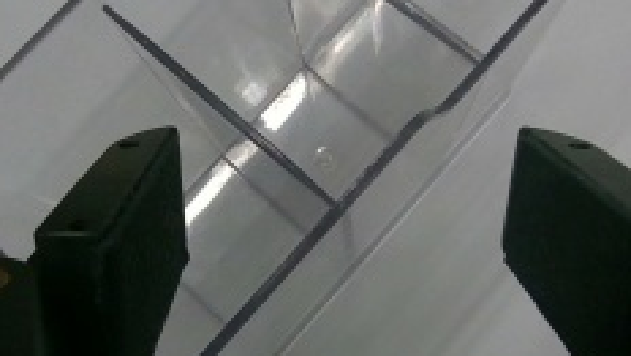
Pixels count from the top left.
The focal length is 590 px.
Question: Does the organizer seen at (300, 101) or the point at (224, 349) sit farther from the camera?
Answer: organizer seen at (300, 101)

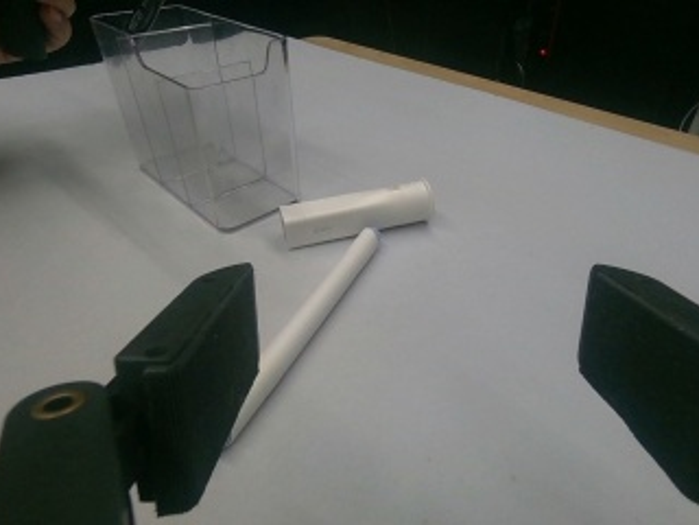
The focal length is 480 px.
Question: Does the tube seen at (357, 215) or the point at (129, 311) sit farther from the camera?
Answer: tube seen at (357, 215)

